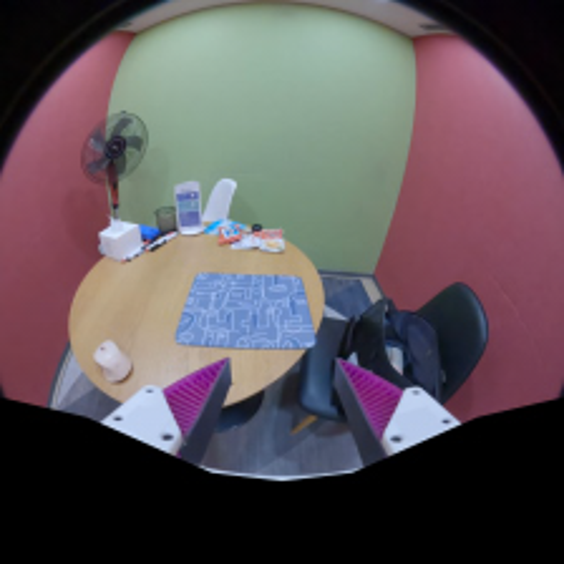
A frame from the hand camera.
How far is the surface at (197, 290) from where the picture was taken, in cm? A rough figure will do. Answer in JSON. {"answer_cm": 54}
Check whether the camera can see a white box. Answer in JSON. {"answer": true}
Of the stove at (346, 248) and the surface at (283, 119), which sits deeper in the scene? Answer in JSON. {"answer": null}
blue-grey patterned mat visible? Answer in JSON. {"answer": true}
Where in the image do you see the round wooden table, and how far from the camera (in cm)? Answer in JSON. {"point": [127, 315], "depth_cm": 44}
